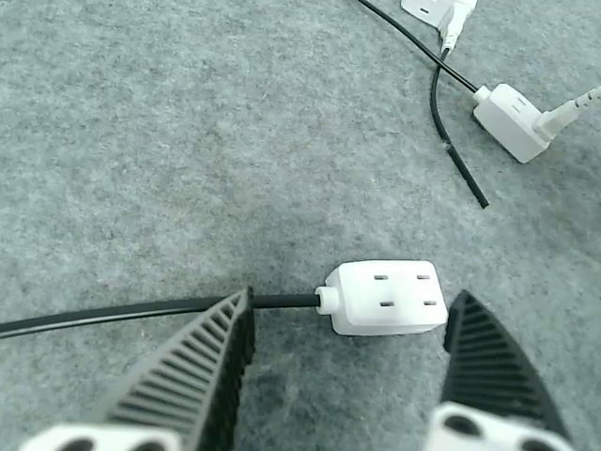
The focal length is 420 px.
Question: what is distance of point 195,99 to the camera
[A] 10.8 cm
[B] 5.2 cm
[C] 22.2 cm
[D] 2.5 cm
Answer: C

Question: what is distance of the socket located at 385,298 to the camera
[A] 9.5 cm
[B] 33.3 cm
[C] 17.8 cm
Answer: C

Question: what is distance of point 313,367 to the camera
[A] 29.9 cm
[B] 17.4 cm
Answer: B

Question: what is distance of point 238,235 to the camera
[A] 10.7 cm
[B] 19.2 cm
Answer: B

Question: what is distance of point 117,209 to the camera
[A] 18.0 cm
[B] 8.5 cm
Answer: A

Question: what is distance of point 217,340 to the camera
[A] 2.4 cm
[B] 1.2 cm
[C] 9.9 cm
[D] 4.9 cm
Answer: C

